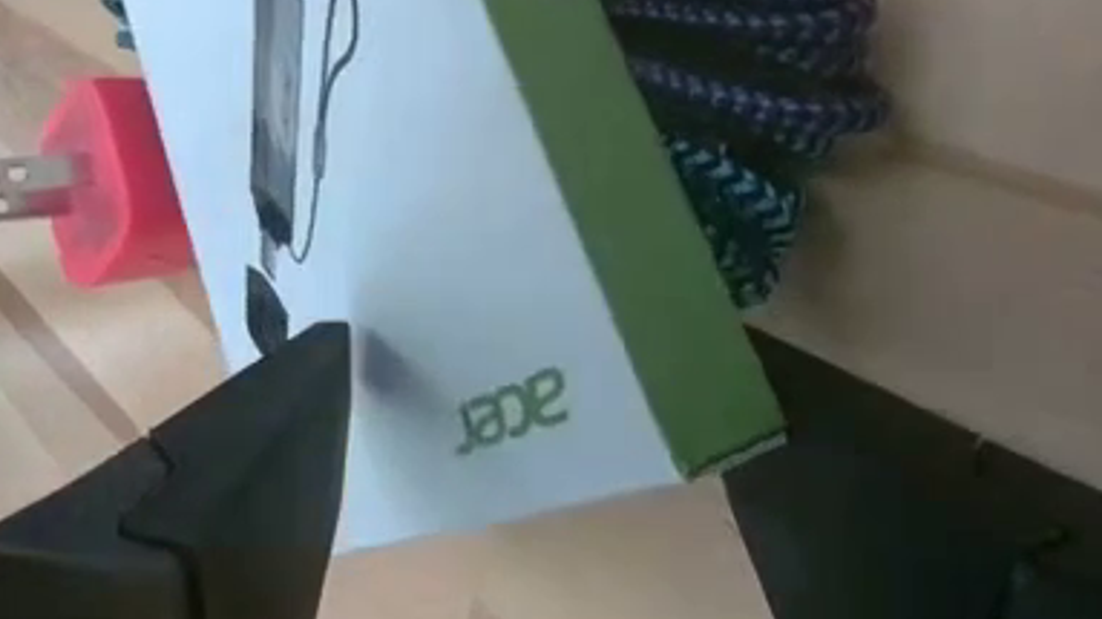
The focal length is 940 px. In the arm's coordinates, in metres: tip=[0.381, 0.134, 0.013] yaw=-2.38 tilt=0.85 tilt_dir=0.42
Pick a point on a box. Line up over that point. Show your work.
Box: at (430, 191)
Spot straight below the gripper: (531, 355)
Gap right in the image ≈ 0.004 m
Gap up in the image ≈ 0.021 m
Image right, in the arm's axes = (cos(yaw), sin(yaw)) = (cos(-2.38), sin(-2.38)) = (-0.724, -0.690)
Image up, in the arm's axes = (-sin(yaw), cos(yaw)) = (0.690, -0.724)
Move = gap right · image right + gap up · image up = 0.004 · (-0.724, -0.690) + 0.021 · (0.690, -0.724) = (0.012, -0.018) m
New position = tip + move = (0.381, 0.134) + (0.012, -0.018) = (0.393, 0.116) m
Length of the move = √(0.012² + (-0.018)²) = 0.022 m
Lined up before the move (within 0.02 m)? 0.022 ≥ 0.02, so no
